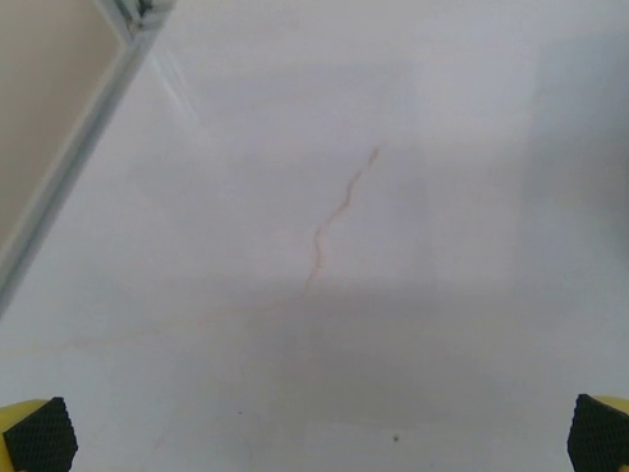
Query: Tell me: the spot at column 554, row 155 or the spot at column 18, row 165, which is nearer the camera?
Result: spot at column 554, row 155
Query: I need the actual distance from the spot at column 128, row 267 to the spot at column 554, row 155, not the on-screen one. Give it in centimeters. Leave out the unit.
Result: 23.8
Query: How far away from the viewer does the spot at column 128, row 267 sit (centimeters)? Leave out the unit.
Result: 28.6
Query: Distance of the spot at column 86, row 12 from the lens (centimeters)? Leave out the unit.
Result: 45.4
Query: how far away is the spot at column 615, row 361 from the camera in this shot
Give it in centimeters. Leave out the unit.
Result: 19.3
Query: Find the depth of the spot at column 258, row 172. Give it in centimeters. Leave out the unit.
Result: 30.4
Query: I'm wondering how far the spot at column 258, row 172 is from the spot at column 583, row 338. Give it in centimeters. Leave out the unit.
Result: 19.2
